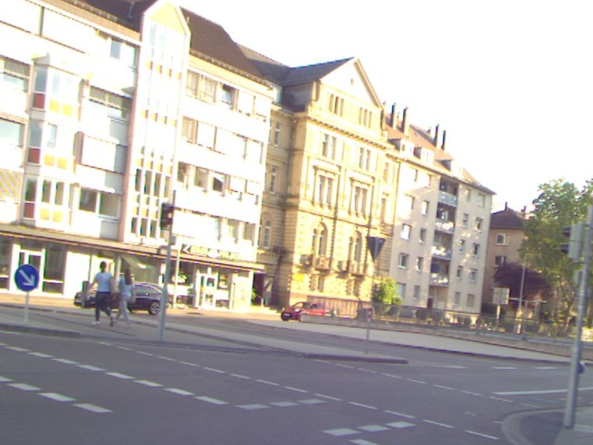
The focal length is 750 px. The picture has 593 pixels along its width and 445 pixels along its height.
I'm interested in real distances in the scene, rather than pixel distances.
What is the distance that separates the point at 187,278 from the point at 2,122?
18.1m

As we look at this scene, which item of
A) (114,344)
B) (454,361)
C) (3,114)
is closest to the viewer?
(114,344)

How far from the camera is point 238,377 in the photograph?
13.5 metres

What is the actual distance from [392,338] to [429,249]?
47.7 meters

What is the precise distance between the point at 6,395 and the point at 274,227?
52964mm

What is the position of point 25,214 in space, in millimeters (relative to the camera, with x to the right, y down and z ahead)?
(-15432, -300, 44493)

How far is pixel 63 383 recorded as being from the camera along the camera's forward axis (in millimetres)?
10539

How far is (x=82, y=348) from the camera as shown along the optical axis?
49.9 ft

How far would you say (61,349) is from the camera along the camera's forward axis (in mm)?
14777

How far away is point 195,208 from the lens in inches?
2106

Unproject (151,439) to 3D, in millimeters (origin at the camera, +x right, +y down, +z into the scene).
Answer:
(-1480, 2131, 7574)

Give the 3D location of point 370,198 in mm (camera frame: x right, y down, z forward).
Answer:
(6800, -1992, 68905)

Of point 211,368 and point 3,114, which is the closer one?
point 211,368

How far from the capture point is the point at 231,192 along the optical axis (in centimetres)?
5562

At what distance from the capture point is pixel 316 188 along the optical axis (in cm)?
6335

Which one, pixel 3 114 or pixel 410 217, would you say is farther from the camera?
pixel 410 217

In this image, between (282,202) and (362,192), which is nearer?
(282,202)

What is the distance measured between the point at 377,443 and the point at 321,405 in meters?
2.53

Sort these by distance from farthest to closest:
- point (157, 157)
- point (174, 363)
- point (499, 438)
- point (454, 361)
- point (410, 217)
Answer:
point (410, 217)
point (157, 157)
point (454, 361)
point (174, 363)
point (499, 438)

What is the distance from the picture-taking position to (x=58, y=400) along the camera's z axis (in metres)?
9.20

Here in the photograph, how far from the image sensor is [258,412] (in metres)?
10.1

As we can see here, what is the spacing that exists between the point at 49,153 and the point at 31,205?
307 cm

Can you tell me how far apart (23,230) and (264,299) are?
23.2 m
